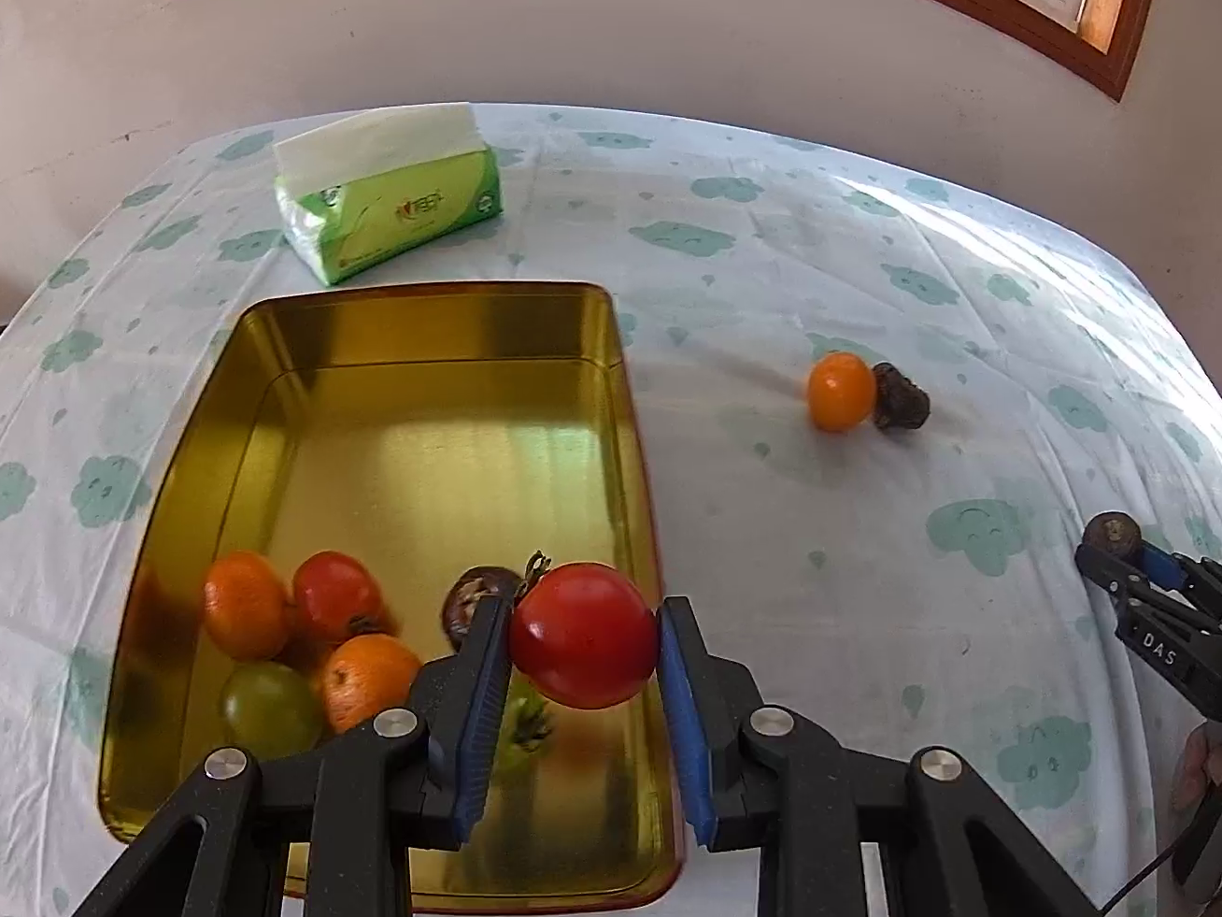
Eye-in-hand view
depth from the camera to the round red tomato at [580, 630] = 4 inches
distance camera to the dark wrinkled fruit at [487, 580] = 8 inches
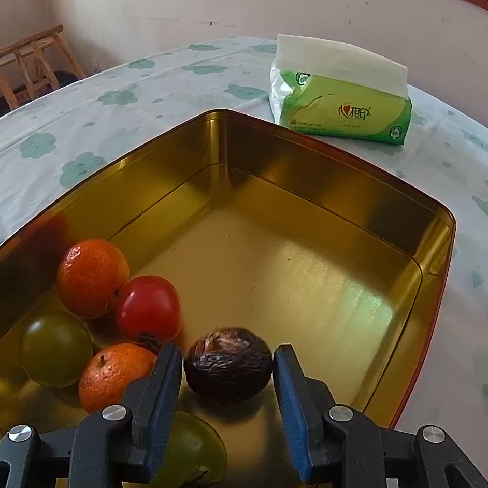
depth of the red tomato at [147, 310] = 5 inches
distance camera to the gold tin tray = 8 inches
